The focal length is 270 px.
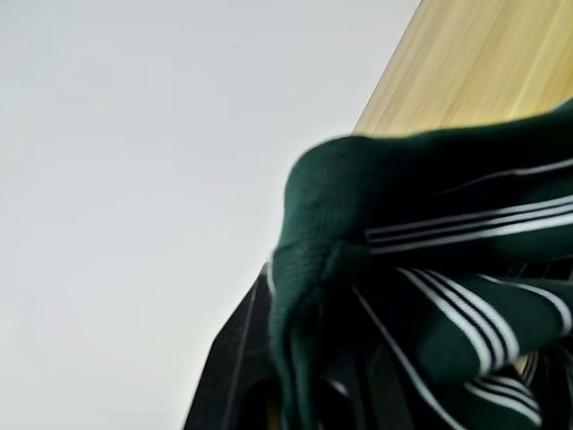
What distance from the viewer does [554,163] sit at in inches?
3.87

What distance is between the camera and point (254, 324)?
6.1 cm

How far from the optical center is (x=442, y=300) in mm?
72

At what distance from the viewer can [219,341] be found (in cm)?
6.1

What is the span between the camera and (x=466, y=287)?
0.075 m

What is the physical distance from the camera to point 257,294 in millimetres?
66

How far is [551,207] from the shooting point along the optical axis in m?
0.093

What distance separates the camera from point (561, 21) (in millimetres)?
269
